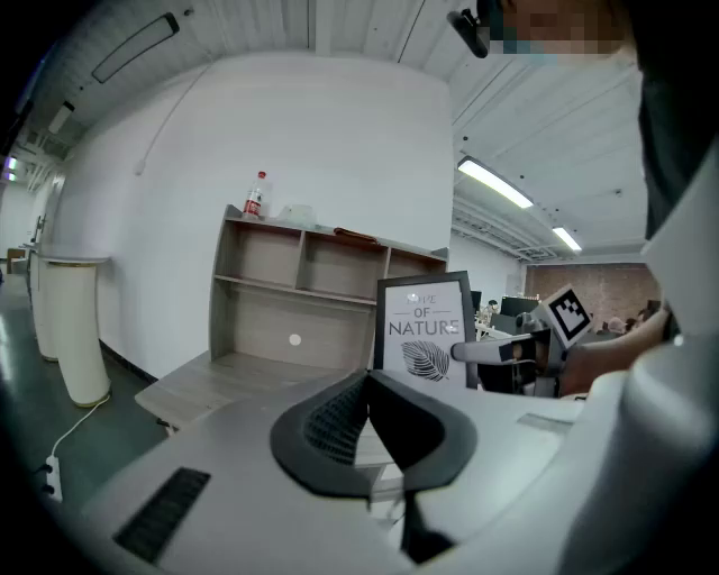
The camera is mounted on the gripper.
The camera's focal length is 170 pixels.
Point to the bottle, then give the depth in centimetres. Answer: column 254, row 197, 56 cm
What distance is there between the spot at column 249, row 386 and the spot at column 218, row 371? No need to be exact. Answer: 15 cm
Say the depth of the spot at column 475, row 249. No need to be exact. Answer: 329 cm
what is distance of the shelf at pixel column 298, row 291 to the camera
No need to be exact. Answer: 57 cm
